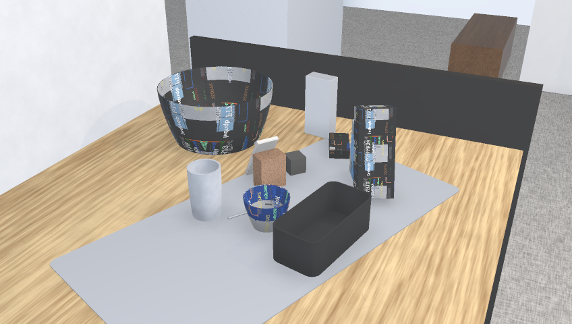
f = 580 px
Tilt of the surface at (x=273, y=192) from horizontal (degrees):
79
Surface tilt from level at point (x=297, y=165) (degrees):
90
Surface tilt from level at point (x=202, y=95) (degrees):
75
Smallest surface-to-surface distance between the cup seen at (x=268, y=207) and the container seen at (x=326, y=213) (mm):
20
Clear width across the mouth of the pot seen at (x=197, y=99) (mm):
230
